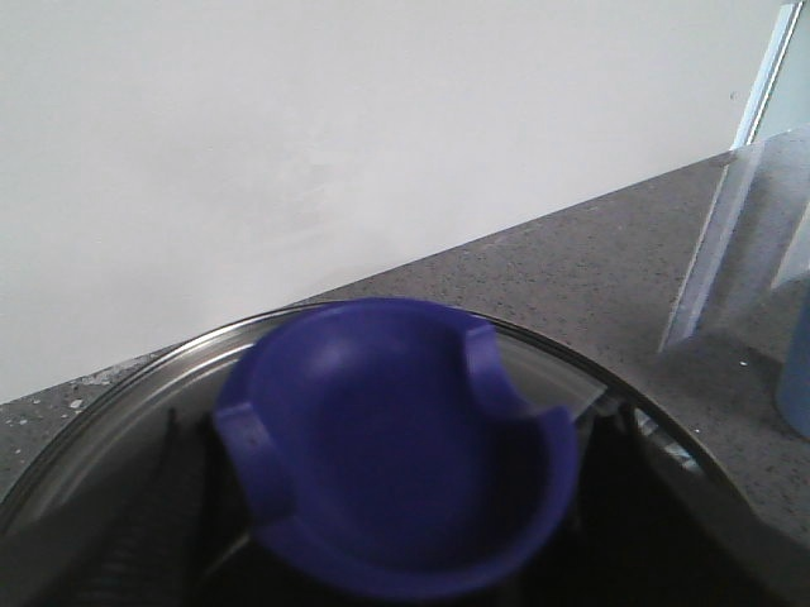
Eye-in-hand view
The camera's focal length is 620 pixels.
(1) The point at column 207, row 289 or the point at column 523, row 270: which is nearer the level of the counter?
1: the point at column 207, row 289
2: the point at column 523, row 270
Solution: 2
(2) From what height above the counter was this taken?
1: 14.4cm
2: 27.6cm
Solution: 2
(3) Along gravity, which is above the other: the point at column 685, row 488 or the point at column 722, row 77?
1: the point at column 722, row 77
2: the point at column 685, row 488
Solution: 2
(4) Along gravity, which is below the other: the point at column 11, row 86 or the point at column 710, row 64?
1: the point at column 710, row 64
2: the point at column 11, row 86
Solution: 1
